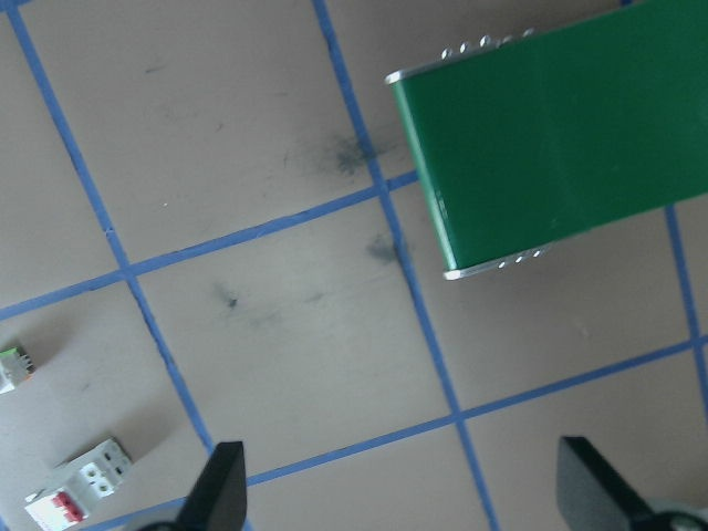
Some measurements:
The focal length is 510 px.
Between the button at (10, 366) and pixel (524, 188), the one that lies farther from the camera is the button at (10, 366).
Between pixel (601, 480) and pixel (376, 137), the one that lies farther from the camera is pixel (376, 137).
Between pixel (396, 395) and pixel (249, 73), the one that lies farther from the camera is pixel (396, 395).
Pixel (511, 350) has a depth from the camera of 48.7 centimeters.
